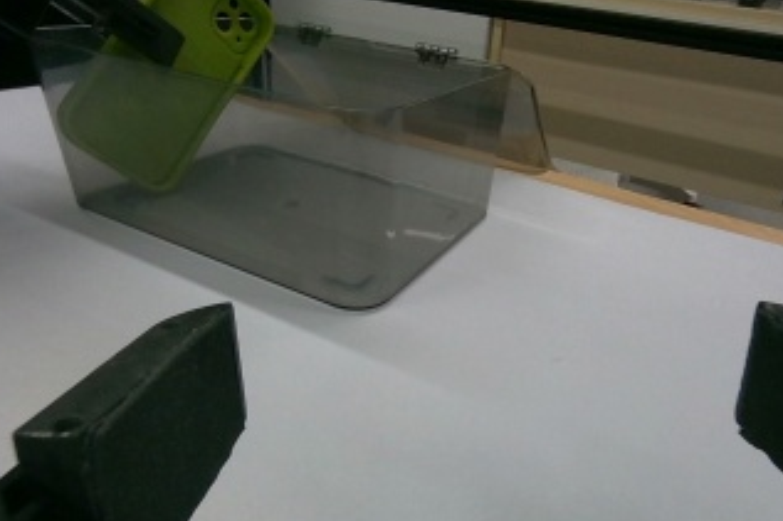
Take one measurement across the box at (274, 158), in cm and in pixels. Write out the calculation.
Actual size ~ 25.4 cm
Edges: (56, 123), (488, 193)
Apparent size = sqrt((488 - 56)**2 + (193 - 123)**2) = 438 px
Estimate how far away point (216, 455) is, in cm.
8.1
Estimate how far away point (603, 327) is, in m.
0.277
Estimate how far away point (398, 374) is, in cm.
23.1
